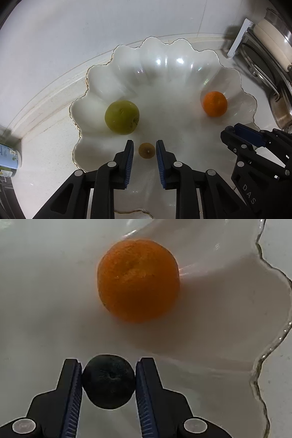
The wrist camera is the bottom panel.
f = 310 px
### Is the breadth of the orange at (137, 280) smaller than 9 cm? Answer yes or no.
Yes

### the orange at (137, 280) or the small dark round fruit at (109, 381) nearer to camera
small dark round fruit

